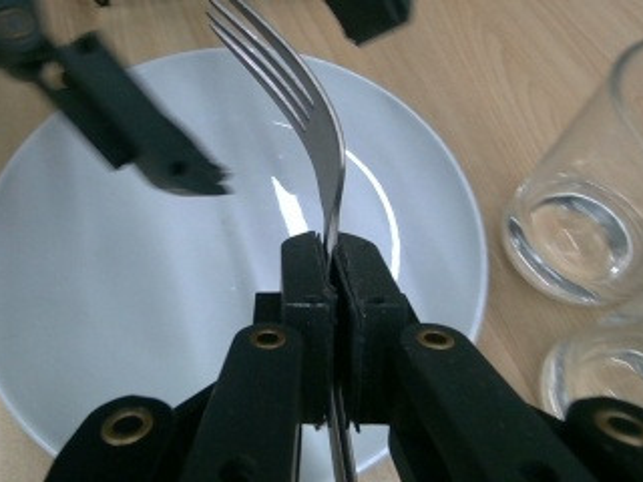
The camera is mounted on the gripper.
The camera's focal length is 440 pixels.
How much further from the lens than the fork near (318,129) is the spot at (220,310)? Use mm.
64 mm

From where this photo was taken, how far away is the spot at (597,300)? Use mm.
191 mm

What depth would a depth sensor at the camera report for the white plate near (111,332)? Use mm.
164 mm

depth check: the spot at (29,268) vs the spot at (445,199), which is farther
The spot at (445,199)

The spot at (465,65) — depth? Use mm.
266 mm

Give the depth of the spot at (629,167) relative to the camera. Use mm.
138 mm

